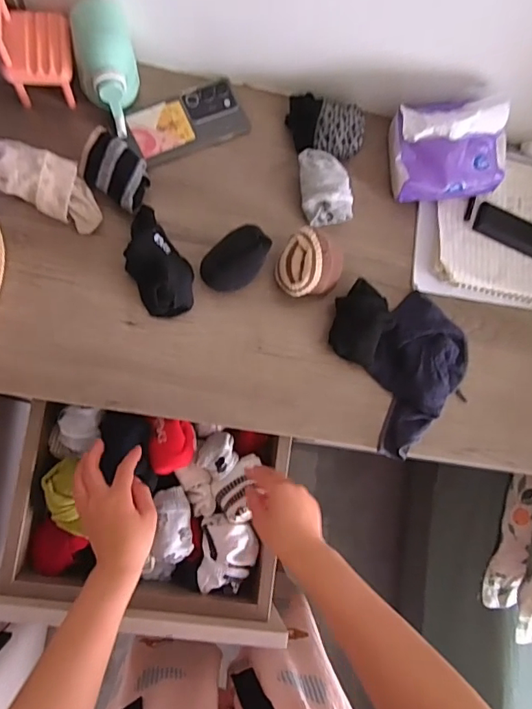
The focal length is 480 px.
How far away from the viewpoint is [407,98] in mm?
601

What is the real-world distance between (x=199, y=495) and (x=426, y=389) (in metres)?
0.31

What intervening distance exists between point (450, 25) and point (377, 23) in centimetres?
8.2

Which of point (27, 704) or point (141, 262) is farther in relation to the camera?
point (141, 262)

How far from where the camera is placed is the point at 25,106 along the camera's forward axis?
56.6 cm

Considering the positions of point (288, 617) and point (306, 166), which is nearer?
point (306, 166)

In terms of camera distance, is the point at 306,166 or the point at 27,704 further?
the point at 306,166

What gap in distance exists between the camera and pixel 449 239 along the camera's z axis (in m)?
0.61

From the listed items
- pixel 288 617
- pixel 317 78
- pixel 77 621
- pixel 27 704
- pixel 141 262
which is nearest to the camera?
pixel 27 704

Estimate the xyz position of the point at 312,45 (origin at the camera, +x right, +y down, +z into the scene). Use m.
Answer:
(0.050, -0.348, 0.580)

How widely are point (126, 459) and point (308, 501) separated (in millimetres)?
207

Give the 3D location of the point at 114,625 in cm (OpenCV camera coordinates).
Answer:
(-14.5, 25.9, 43.2)

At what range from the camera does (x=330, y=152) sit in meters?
0.60

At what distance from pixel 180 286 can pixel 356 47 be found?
336mm

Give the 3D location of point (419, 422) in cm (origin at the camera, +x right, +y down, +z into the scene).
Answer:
(18.3, 8.4, 58.1)

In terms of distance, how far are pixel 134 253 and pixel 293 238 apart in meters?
0.18

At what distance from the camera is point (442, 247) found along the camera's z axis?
0.61 m

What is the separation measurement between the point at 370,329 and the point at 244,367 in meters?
0.15

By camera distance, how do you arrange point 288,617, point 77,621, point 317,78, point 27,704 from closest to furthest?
point 27,704
point 77,621
point 317,78
point 288,617

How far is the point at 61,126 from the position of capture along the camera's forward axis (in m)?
0.58

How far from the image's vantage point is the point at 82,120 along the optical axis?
23.10 inches

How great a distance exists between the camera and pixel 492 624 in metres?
0.78

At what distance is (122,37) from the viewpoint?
21.17 inches
